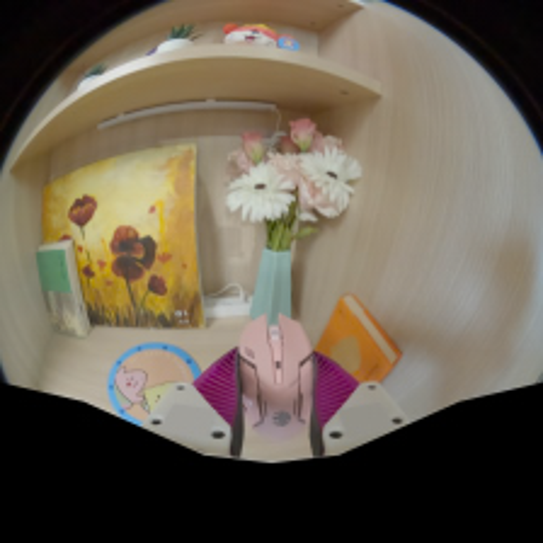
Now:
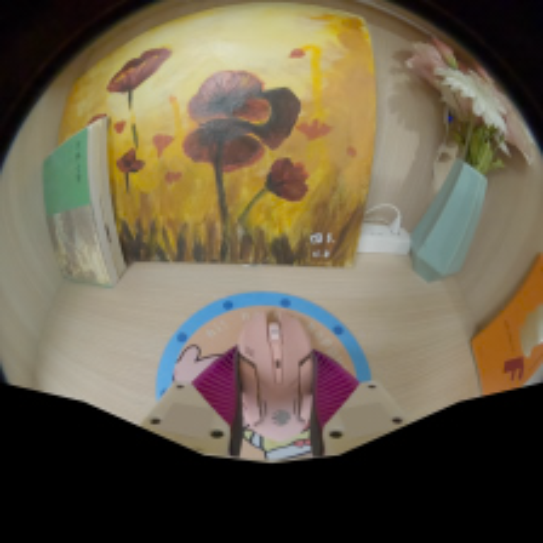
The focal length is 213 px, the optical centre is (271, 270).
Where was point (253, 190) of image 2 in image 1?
[143, 291]
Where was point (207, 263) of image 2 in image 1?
[129, 327]
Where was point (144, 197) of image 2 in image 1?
[97, 291]
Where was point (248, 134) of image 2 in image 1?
[136, 263]
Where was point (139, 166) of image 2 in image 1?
[92, 274]
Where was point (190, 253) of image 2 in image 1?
[122, 322]
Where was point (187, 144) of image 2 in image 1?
[112, 267]
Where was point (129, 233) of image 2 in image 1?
[92, 310]
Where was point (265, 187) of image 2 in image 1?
[148, 290]
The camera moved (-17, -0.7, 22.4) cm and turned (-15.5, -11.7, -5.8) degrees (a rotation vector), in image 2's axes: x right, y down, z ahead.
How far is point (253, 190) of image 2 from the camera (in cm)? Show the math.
In image 1: (143, 291)
Lens distortion: too large to triangulate
Depth by eye ≈ 22.0 cm
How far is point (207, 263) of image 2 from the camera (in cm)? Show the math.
In image 1: (129, 327)
Lens distortion: too large to triangulate
Depth by eye ≈ 27.8 cm
